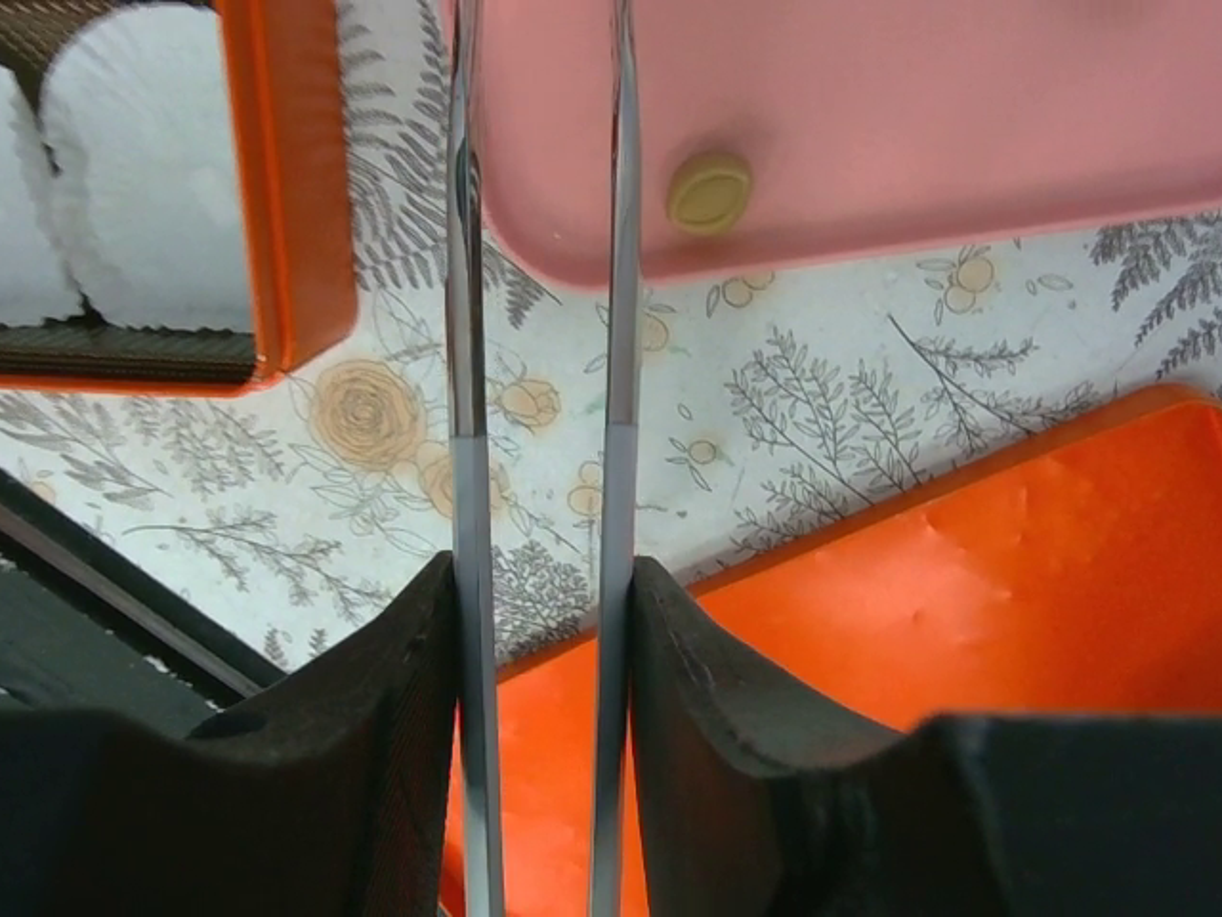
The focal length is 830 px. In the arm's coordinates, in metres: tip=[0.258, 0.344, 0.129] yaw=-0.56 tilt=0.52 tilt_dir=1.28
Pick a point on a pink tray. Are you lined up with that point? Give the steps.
Pink tray: pixel (940, 123)
Going straight down, the gripper lands at: (610, 385)
Gap right in the image ≈ 0.088 m
Gap up in the image ≈ 0.076 m
Image right, in the arm's axes = (cos(yaw), sin(yaw)) = (cos(-0.56), sin(-0.56)) = (0.847, -0.531)
Image up, in the arm's axes = (-sin(yaw), cos(yaw)) = (0.531, 0.847)
Move = gap right × image right + gap up × image up = 0.088 × (0.847, -0.531) + 0.076 × (0.531, 0.847) = (0.115, 0.018) m
New position = tip + move = (0.258, 0.344) + (0.115, 0.018) = (0.373, 0.362) m
Length of the move = √(0.115² + 0.018²) = 0.116 m
Lined up (within 0.02 m)? 0.116 ≥ 0.02, so no
